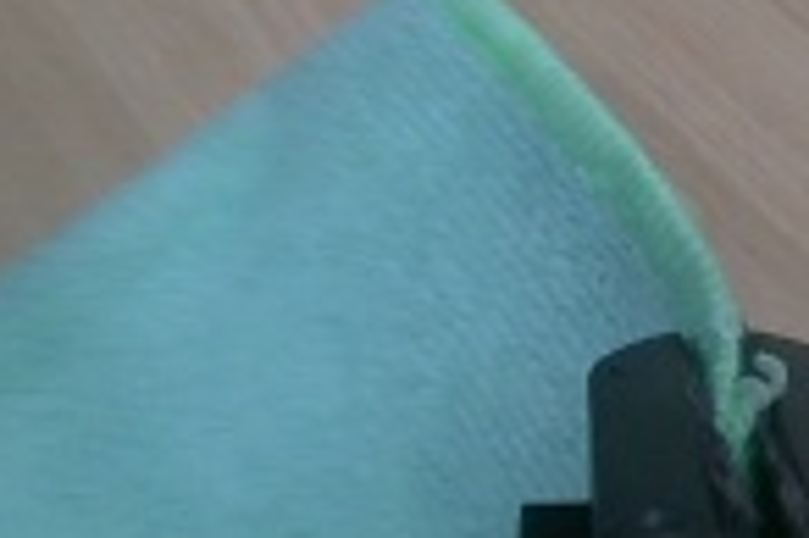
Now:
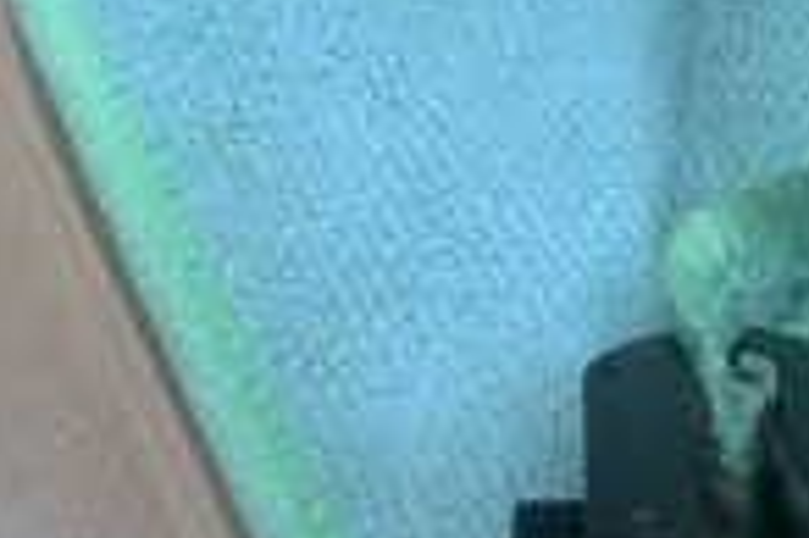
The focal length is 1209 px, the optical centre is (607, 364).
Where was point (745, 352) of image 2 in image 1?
moved
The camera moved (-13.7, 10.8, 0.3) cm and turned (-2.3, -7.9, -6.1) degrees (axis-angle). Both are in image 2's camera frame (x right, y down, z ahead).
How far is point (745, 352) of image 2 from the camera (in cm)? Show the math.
In image 1: it moved, so can't triangulate
Estimated depth ≈ 9.7 cm
